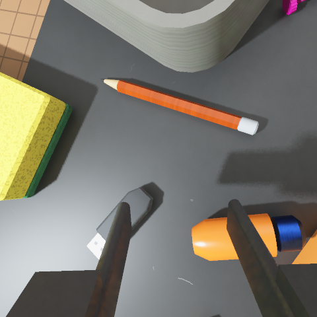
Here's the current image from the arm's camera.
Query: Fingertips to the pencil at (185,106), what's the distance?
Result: 2.6 inches.
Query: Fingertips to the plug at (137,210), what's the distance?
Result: 1.7 inches.
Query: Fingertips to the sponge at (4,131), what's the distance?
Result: 4.5 inches.
